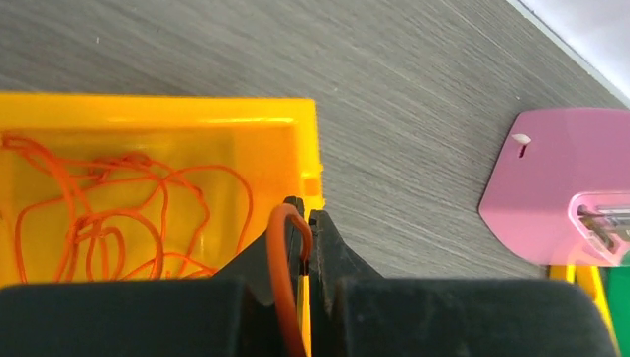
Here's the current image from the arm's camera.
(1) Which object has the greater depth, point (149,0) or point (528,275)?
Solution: point (528,275)
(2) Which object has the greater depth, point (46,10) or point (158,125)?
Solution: point (46,10)
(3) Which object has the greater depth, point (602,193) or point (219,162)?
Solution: point (602,193)
